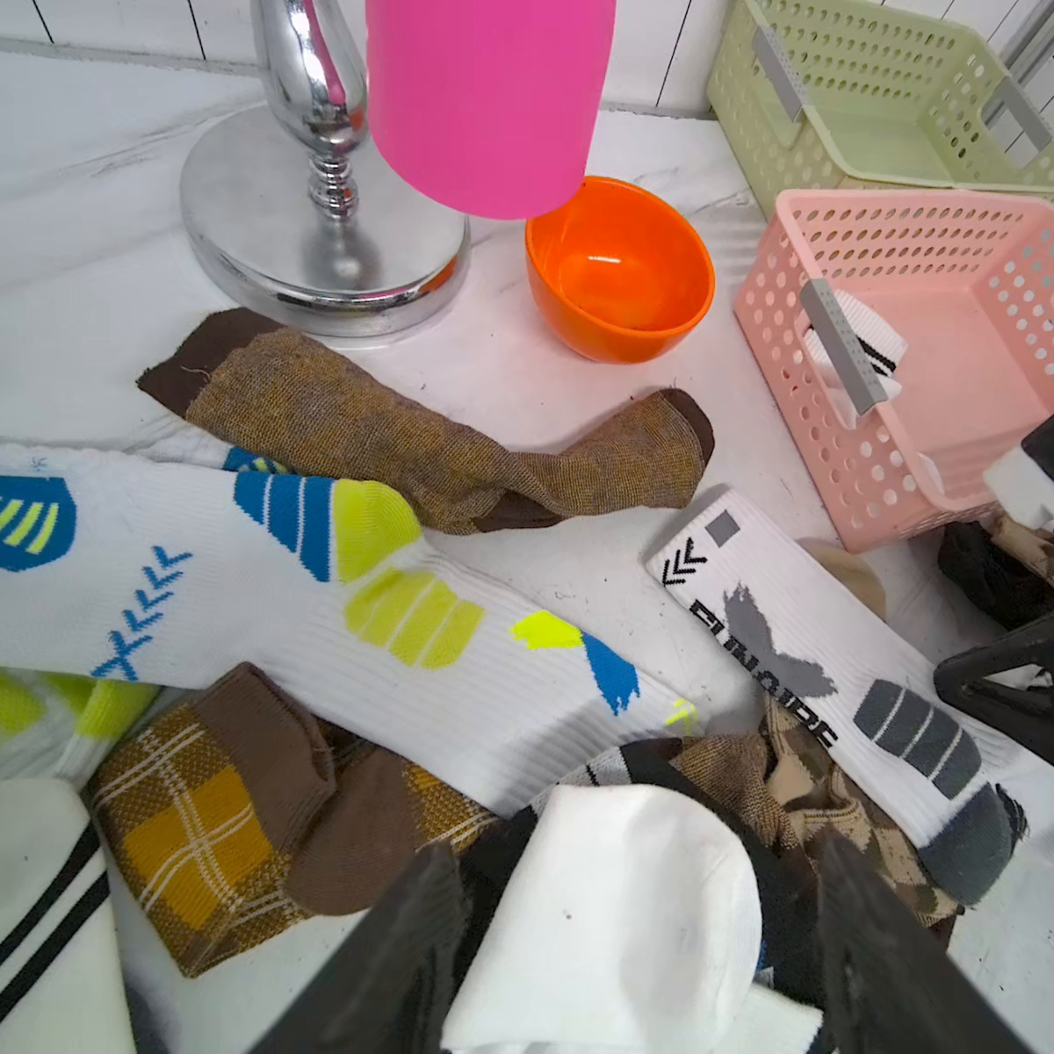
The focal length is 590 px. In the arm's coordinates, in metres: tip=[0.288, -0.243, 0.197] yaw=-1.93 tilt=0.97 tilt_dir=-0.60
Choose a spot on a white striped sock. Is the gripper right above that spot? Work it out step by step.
White striped sock: at (613, 932)
Going straight down, the gripper lands at: (487, 852)
Error right in the picture ≈ 0.042 m
Error up in the picture ≈ -0.023 m
Picture right, in the arm's axes = (cos(yaw), sin(yaw)) = (cos(-1.93), sin(-1.93)) = (-0.352, -0.936)
Picture up, in the arm's axes = (-sin(yaw), cos(yaw)) = (0.936, -0.352)
Move = error right × picture right + error up × picture up = 0.042 × (-0.352, -0.936) + (-0.023) × (0.936, -0.352) = (-0.036, -0.031) m
Target = tip + move = (0.288, -0.243) + (-0.036, -0.031) = (0.252, -0.274) m
Distance to move = √((-0.036)² + (-0.031)²) = 0.048 m
Lined up (within 0.02 m)? 0.048 ≥ 0.02, so no
